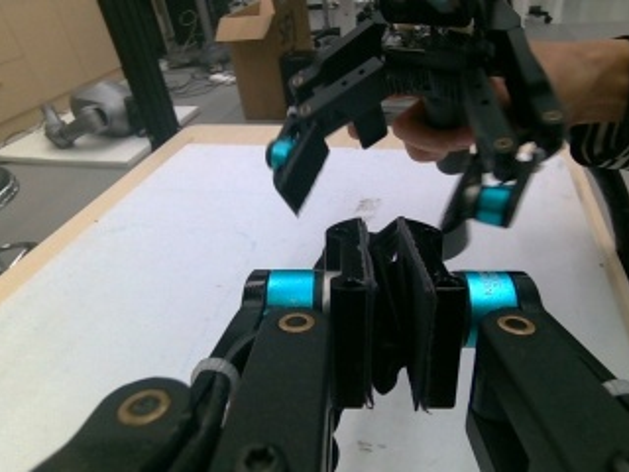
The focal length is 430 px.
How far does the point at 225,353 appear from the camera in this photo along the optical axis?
2.83 inches

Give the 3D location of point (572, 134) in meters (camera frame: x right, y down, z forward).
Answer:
(0.189, -0.074, 0.299)

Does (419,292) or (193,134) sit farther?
(193,134)

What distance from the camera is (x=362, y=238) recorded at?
4.07 inches

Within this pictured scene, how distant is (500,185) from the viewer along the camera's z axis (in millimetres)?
167

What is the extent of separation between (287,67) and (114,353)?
2006 millimetres

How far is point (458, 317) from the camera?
0.077 meters

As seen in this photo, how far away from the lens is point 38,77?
2675mm

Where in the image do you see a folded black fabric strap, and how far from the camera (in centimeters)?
(394, 295), 9.5 centimeters

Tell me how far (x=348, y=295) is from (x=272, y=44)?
2.222 metres

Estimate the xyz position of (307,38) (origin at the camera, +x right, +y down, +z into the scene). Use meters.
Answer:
(-0.035, -1.113, 2.401)

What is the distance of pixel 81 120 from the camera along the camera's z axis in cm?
219.8

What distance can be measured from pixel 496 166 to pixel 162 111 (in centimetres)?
136.8

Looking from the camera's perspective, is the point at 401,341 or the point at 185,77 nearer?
the point at 401,341

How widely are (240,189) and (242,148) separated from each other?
115mm

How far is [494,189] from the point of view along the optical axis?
16.4cm

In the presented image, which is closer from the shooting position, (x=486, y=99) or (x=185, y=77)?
(x=486, y=99)

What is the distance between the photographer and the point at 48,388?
0.310 metres
